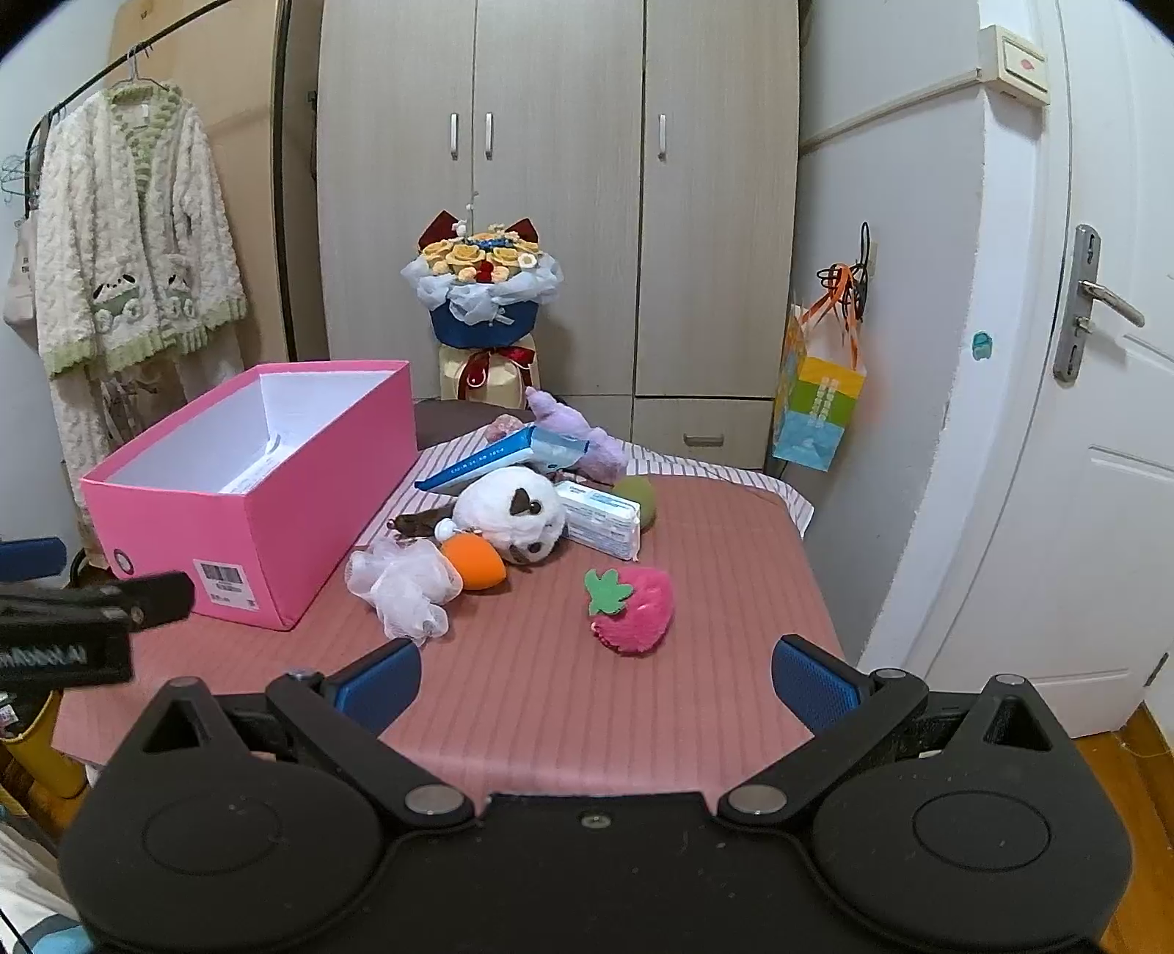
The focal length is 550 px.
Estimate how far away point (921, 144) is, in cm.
53.8
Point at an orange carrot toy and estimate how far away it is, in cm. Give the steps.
Location: (478, 562)
Edge pixels: (458, 533), (490, 587)
Span in the image = sqrt((490 - 458)**2 + (587 - 533)**2) = 63 px
Physical span ~ 4.5 cm
Distance from the camera = focal length * physical span / span in the image = 550 * 4.5 / 63 = 39.3 cm
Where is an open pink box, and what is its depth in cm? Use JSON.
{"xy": [243, 507], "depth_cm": 27.9}
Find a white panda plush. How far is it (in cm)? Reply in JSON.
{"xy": [514, 514], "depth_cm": 37.9}
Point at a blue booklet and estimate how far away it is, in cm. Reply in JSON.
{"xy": [485, 459], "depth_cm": 40.8}
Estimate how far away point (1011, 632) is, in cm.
73.2
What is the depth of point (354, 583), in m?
0.333
